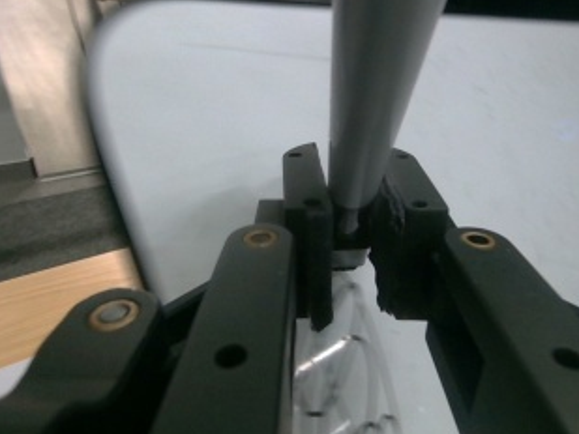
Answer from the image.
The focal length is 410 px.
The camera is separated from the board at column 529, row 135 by 192 millimeters.
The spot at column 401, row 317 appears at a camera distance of 92 millimeters.
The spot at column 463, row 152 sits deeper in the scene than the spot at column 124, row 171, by 62 millimeters.
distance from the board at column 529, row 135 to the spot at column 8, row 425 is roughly 218 millimeters
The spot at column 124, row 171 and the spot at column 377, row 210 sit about 63 millimeters from each other.
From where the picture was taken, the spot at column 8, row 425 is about 43 millimeters away.
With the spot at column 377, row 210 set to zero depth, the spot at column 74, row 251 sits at 1126 millimeters.
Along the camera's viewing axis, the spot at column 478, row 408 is 63 millimeters out.
